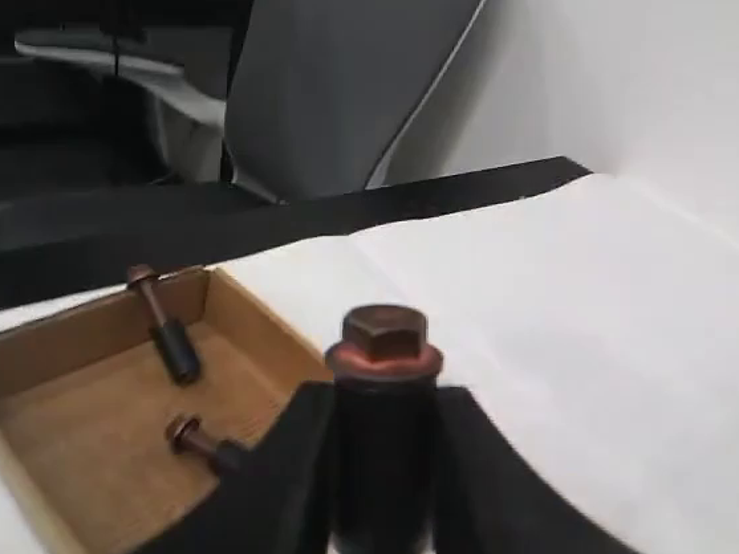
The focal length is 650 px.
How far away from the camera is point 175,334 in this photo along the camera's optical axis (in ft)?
1.26

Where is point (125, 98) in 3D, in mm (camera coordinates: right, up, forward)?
(-778, 570, 2096)

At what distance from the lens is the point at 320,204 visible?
0.59 metres

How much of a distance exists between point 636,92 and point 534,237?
0.837 feet

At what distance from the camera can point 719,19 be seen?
636 mm

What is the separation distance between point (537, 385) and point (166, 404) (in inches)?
9.31

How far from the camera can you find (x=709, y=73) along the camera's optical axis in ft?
2.16

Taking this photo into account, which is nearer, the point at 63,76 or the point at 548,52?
the point at 548,52

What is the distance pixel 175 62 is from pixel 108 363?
899 mm

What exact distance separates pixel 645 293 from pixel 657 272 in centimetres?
4.7

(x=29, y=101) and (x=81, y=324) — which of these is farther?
(x=29, y=101)

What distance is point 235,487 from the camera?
0.08 meters

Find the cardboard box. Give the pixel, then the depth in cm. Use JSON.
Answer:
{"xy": [85, 459], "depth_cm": 33.3}

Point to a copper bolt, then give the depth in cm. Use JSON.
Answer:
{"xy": [382, 345], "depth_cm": 10.7}

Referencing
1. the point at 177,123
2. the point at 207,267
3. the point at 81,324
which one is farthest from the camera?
the point at 177,123

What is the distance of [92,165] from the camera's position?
204.9cm

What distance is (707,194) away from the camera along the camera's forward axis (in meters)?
0.69

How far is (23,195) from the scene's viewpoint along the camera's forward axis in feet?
6.07

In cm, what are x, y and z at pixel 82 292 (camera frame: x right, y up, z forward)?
(-19.1, -1.0, 44.3)
